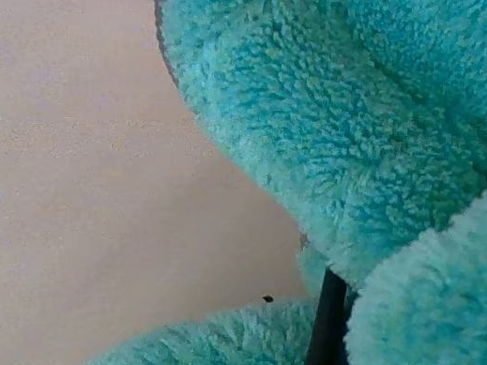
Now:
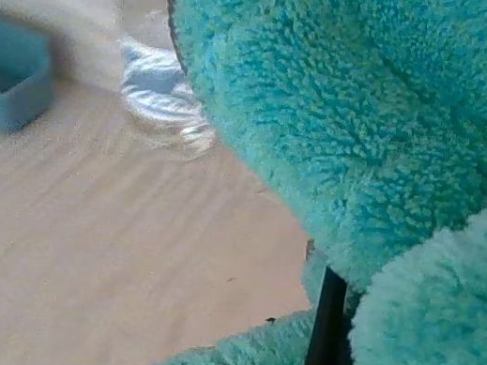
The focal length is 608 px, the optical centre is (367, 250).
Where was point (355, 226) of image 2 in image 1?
moved
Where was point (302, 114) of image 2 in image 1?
moved
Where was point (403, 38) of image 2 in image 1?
moved
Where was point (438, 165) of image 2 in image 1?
moved
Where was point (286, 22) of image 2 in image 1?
moved
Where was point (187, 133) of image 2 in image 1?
out of view
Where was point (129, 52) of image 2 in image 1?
out of view
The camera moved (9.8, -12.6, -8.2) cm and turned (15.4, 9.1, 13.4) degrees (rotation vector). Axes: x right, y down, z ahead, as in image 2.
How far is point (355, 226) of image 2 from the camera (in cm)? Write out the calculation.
Match in image 1: it moved, so can't triangulate
Estimated depth ~ 8.9 cm
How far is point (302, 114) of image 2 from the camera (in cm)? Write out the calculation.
Match in image 1: it moved, so can't triangulate
Estimated depth ~ 8.9 cm
